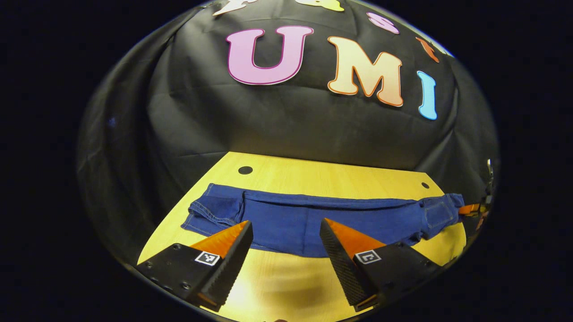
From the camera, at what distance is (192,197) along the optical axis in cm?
36.2

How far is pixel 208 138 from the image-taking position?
573mm

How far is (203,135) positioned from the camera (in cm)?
55.9

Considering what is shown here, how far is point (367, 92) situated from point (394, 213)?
1.531 feet

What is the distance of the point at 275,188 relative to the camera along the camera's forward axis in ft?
1.467

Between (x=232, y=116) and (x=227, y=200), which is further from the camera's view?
(x=232, y=116)

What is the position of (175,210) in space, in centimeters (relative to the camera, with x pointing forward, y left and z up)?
(29.8, 31.9, -15.3)

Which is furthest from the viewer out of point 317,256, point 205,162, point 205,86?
point 205,162

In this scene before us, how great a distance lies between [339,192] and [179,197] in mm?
837

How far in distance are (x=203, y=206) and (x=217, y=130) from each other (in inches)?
15.83

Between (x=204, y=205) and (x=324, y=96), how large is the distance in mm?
521

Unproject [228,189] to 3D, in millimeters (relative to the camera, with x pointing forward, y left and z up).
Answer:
(404, 174, -87)

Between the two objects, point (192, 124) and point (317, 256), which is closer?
point (317, 256)

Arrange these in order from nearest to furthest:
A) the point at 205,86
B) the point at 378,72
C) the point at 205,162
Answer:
the point at 378,72 → the point at 205,86 → the point at 205,162

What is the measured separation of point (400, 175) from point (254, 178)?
0.681m

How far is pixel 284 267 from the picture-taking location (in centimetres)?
21.4

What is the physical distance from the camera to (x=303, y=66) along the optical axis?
0.369 m

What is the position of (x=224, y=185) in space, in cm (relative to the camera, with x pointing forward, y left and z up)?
(44.1, 20.6, -8.1)

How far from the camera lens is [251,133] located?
0.563 meters

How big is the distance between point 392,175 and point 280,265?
62.7cm

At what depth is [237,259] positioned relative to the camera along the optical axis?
83mm

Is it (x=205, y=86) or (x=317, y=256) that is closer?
(x=317, y=256)

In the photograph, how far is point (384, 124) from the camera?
0.455 meters
